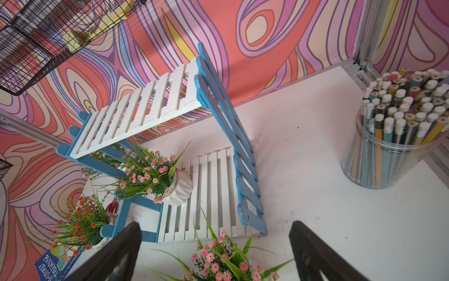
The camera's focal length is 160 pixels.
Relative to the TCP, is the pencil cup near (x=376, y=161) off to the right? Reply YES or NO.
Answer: YES
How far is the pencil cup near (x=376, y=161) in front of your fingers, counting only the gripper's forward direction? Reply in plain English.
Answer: Roughly 13.6 cm ahead of the tips.
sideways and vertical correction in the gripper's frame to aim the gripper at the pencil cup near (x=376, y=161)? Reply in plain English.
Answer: Move 23.7 cm right and 4.3 cm down.
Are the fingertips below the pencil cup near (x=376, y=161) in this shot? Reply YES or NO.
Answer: YES.
